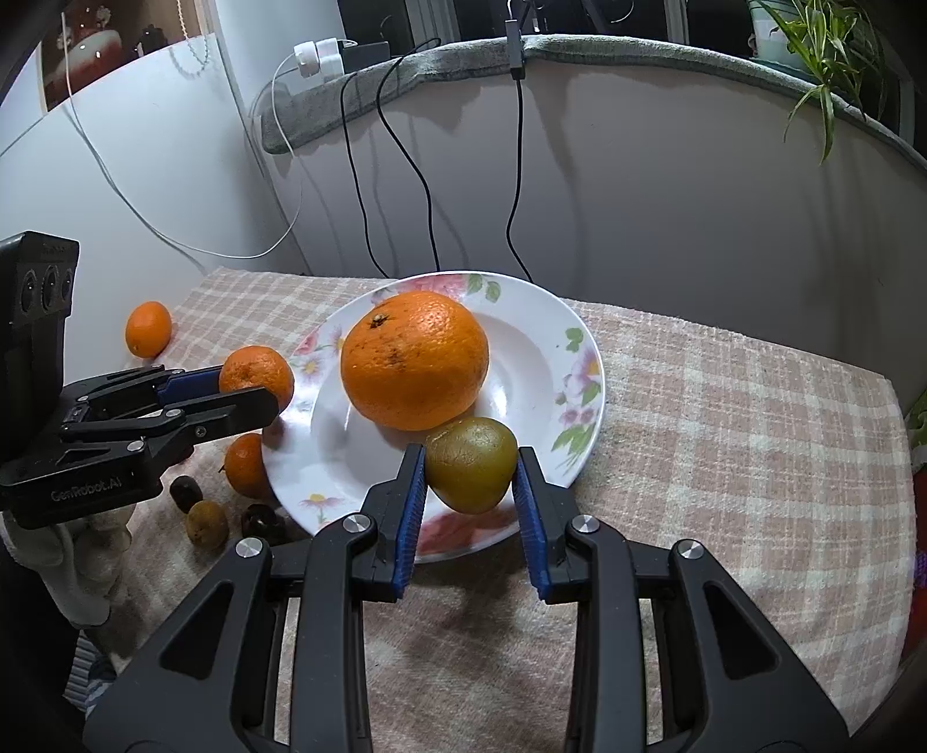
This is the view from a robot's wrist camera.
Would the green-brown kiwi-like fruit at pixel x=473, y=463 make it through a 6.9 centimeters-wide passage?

Yep

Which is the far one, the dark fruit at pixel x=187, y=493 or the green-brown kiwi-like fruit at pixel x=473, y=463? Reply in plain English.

Between the dark fruit at pixel x=187, y=493 and the green-brown kiwi-like fruit at pixel x=473, y=463, the object deeper in the scene is the dark fruit.

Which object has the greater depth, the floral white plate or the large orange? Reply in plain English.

Of the floral white plate and the large orange, the one farther from the camera is the floral white plate.

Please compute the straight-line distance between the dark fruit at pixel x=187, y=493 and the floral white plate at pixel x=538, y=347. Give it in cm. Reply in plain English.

Measured in 3D, the distance from the dark fruit at pixel x=187, y=493 to the floral white plate is 23.6 centimeters.

